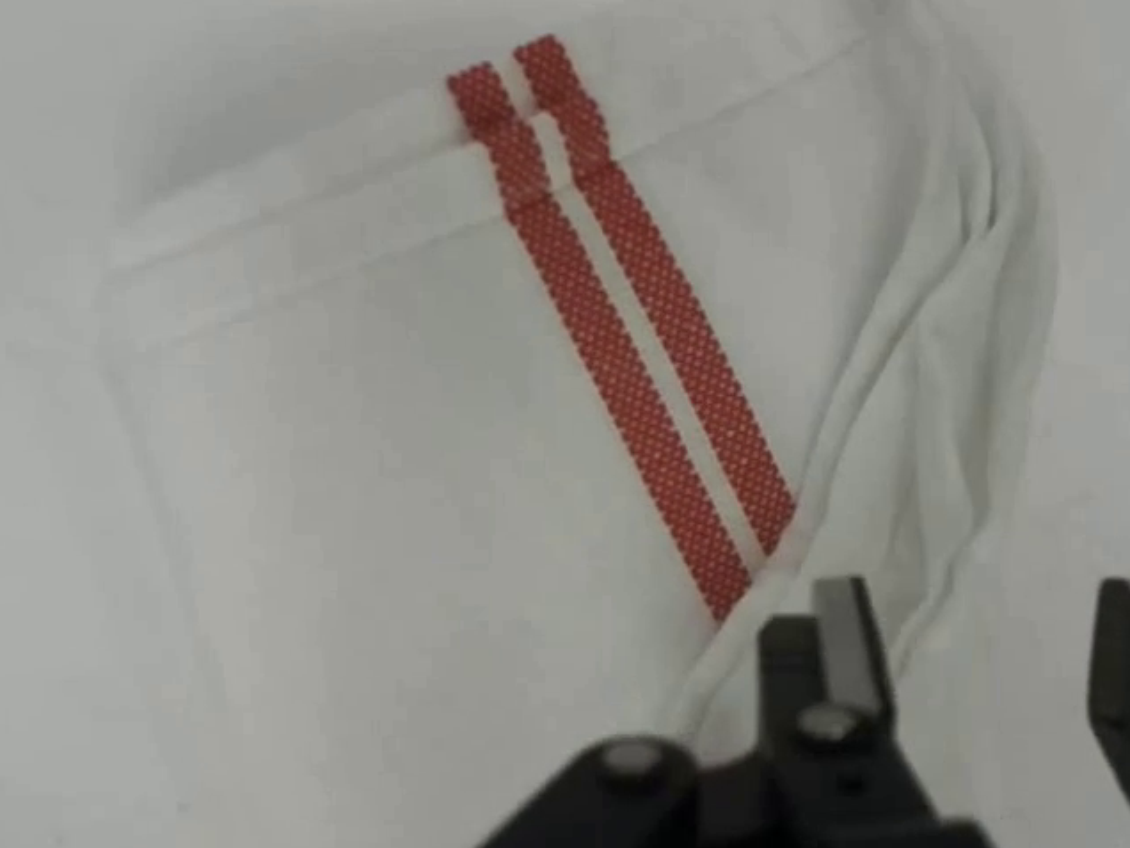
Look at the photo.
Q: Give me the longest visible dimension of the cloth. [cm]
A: 18.4
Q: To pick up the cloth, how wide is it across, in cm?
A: 13.0
